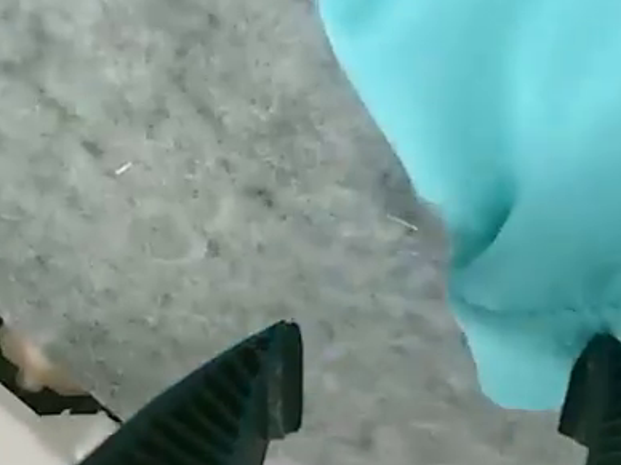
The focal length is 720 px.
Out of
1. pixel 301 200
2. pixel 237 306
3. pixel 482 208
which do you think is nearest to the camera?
pixel 482 208

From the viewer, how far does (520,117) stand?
123 millimetres

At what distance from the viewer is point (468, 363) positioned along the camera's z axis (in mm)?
171

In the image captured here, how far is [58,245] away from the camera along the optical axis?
19.4 cm

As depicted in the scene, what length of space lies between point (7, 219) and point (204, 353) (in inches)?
2.46

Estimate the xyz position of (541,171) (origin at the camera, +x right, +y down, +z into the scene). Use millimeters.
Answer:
(41, -11, 126)

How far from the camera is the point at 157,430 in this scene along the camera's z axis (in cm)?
10.1

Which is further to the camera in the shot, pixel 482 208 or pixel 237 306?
pixel 237 306

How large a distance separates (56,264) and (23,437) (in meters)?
0.051

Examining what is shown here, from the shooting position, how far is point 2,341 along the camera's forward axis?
232 mm

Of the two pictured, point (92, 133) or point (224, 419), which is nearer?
point (224, 419)

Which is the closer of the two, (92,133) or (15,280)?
(92,133)

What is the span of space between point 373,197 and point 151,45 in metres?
0.055

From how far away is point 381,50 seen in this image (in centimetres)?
12.8

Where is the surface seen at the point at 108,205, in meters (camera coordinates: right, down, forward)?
(-0.049, -0.007, 0.180)

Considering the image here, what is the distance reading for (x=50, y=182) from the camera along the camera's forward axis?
7.17 inches

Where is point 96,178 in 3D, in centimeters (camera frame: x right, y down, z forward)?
(-5.1, -1.3, 17.6)

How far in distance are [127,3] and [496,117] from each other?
0.076m

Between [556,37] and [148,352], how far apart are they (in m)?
0.141

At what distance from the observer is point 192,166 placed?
164mm

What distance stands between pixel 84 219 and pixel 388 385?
0.088m

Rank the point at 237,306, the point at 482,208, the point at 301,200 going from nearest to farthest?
1. the point at 482,208
2. the point at 301,200
3. the point at 237,306

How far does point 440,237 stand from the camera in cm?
15.2
